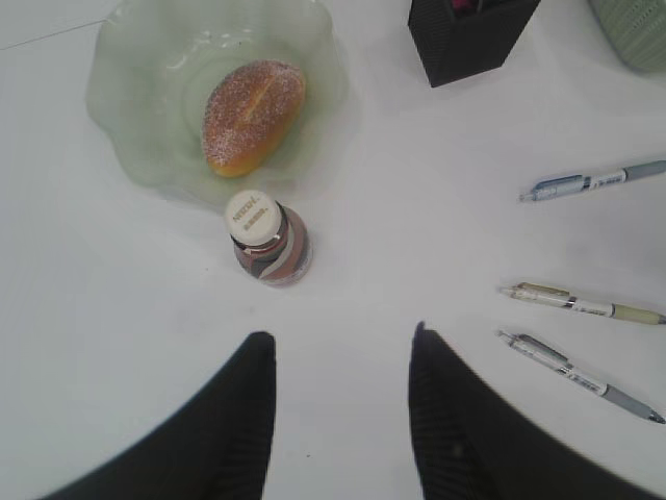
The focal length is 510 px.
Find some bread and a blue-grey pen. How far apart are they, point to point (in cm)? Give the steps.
Bread: at (253, 108), depth ~ 41.5 cm
Blue-grey pen: at (572, 184), depth ~ 45.6 cm
Offset in the image plane ~ 28.2 cm
Depth offset = 45.6 - 41.5 = 4.1 cm
Distance = sqrt(offset in the image plane**2 + depth offset**2) = sqrt(28.2**2 + 4.1**2) = 28.5 cm
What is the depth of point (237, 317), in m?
0.447
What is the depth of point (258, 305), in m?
0.448
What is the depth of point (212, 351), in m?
0.442
